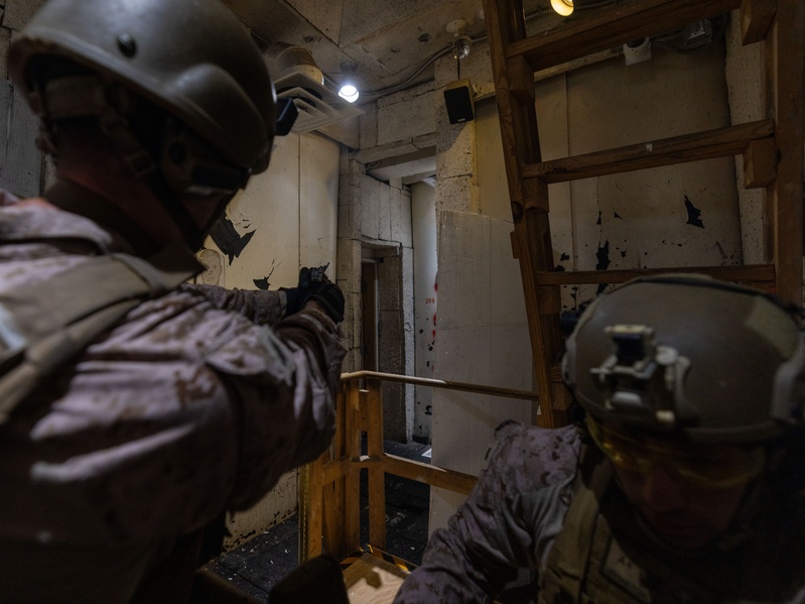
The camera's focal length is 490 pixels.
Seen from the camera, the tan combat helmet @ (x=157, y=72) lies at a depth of 48.6 centimeters.
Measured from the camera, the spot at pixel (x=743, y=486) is 51.4 centimeters away.
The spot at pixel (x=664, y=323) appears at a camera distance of 52.9 centimeters.
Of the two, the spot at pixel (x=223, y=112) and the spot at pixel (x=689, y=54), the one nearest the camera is the spot at pixel (x=223, y=112).
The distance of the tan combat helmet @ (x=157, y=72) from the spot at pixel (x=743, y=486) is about 73.6 centimeters.
